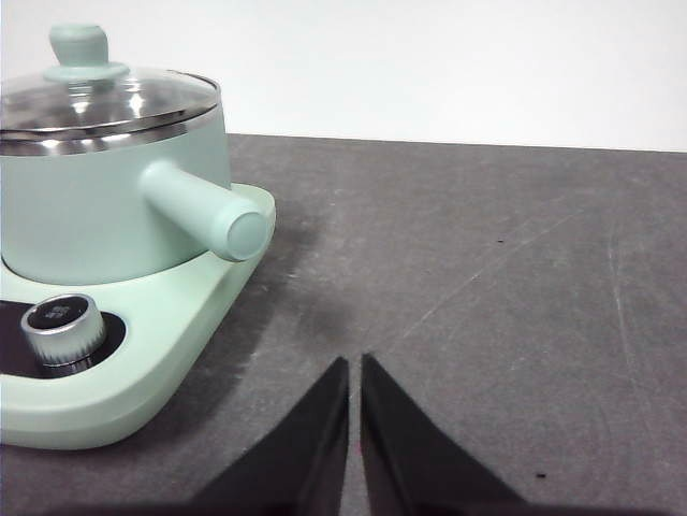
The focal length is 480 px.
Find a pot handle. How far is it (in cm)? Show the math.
Location: (204, 209)
Opposite edges: (189, 235), (218, 186)
Size in the image = sqrt((218 - 189)^2 + (235 - 186)^2) = 57 px
Physical size ≈ 2.8 cm
Distance = focal length * physical size / size in the image = 480 * 2.8 / 57 = 23.6 cm
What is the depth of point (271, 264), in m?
0.415
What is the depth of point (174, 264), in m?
0.305
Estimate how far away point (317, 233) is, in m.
0.464
